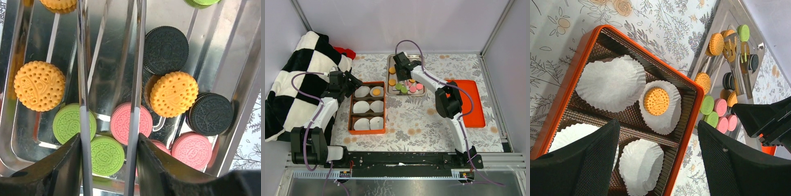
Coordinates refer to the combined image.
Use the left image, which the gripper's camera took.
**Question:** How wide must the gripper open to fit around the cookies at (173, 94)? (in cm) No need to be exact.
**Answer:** Approx. 5cm.

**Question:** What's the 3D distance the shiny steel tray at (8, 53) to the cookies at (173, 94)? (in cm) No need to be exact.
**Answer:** Approx. 16cm.

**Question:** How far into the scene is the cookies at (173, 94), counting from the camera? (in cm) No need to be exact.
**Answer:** Approx. 19cm.

